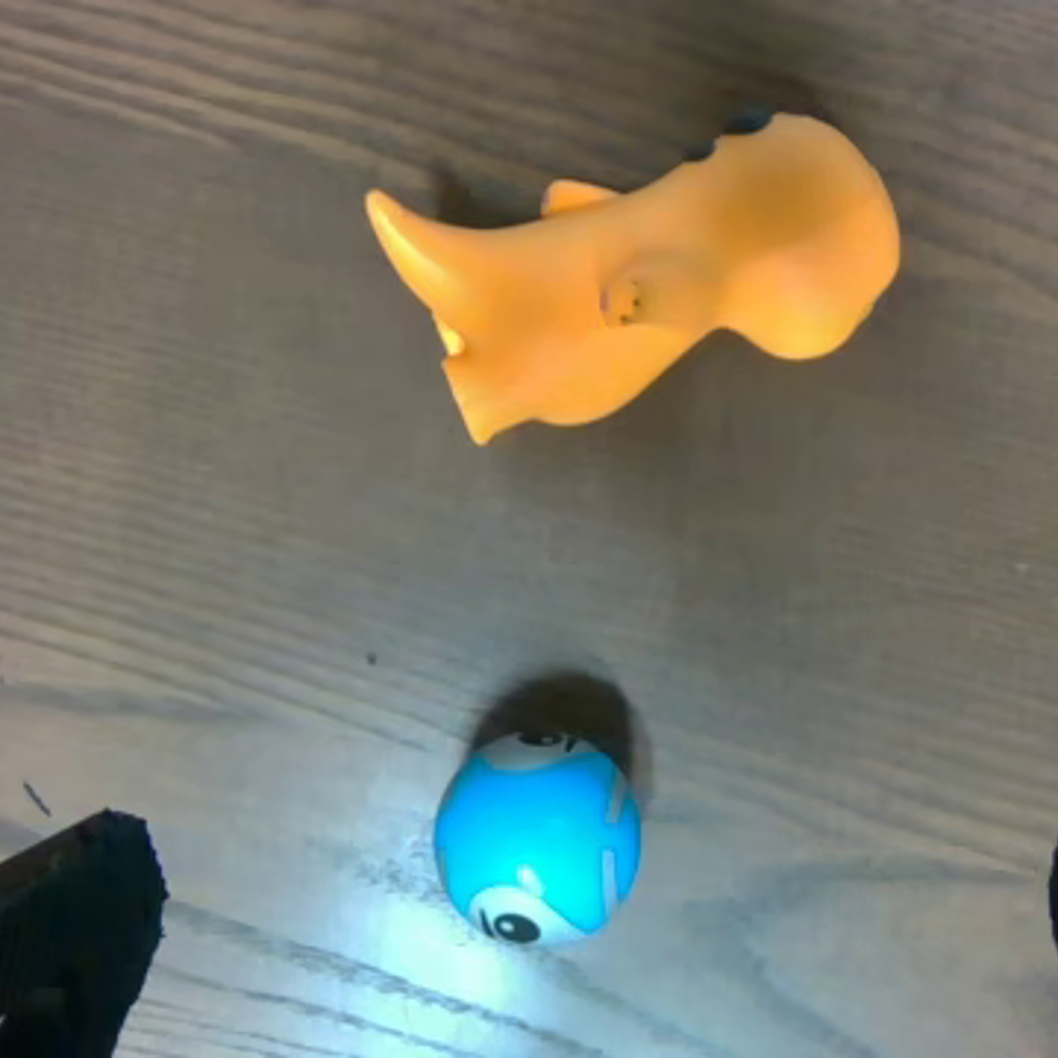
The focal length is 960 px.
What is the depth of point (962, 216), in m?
0.318
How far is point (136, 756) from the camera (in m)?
0.305
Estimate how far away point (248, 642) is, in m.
0.308
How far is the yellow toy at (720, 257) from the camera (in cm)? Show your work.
True size ≈ 13.0 cm
Opposite edges: (434, 316), (895, 222)
Size in pixels = √((895 - 434)² + (316 - 222)²) = 470 px
Distance = focal length · true size / size in pixels = 960 · 13.0 / 470 = 26.6 cm
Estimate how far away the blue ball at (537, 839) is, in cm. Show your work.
True size ≈ 5.4 cm
Opposite edges: (537, 736), (537, 941)
Size in pixels = 941 - 736 = 205 px
Distance = focal length · true size / size in pixels = 960 · 5.4 / 205 = 25.3 cm
